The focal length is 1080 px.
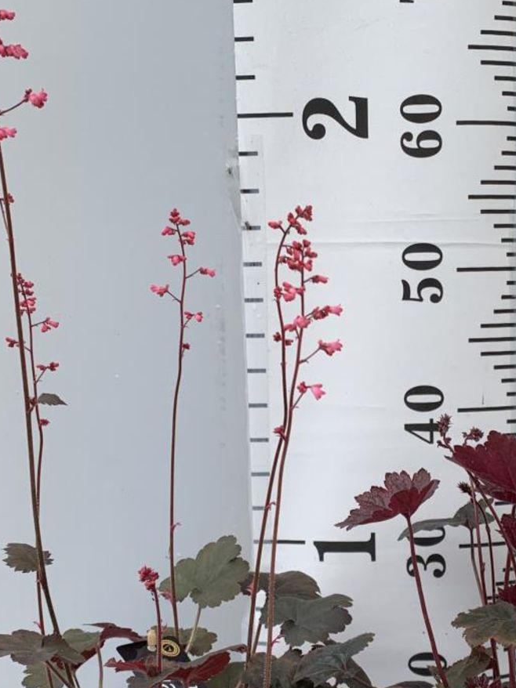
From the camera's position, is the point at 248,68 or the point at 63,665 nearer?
the point at 63,665

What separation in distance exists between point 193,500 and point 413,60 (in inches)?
20.6

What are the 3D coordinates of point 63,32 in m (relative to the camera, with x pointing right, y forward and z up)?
(-0.20, 1.21, 0.32)

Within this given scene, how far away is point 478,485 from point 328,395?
293 mm

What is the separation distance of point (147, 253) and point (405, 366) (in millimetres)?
306

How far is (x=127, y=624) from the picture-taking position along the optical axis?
1229 mm

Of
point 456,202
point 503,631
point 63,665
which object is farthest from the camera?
point 456,202

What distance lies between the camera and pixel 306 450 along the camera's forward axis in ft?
3.78

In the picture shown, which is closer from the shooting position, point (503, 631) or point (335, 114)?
point (503, 631)

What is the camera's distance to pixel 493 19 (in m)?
1.12

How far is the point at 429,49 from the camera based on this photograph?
112 centimetres

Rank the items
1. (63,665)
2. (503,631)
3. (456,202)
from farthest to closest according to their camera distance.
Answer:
(456,202), (63,665), (503,631)

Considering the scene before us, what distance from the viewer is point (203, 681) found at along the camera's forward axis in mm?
880

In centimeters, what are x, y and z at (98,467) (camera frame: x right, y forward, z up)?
(-18, 123, -14)

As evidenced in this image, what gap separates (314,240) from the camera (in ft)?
3.74

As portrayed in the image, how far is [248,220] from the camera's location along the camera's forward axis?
1150mm

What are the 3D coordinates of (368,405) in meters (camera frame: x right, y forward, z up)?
(0.12, 1.14, -0.07)

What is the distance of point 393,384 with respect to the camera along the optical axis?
1.14m

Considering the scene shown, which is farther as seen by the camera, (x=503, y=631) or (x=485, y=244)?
(x=485, y=244)

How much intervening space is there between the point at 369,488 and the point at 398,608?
166 millimetres

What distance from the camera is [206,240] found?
1.20 meters

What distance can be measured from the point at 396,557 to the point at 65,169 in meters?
0.55

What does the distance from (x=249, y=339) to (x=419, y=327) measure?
182 millimetres
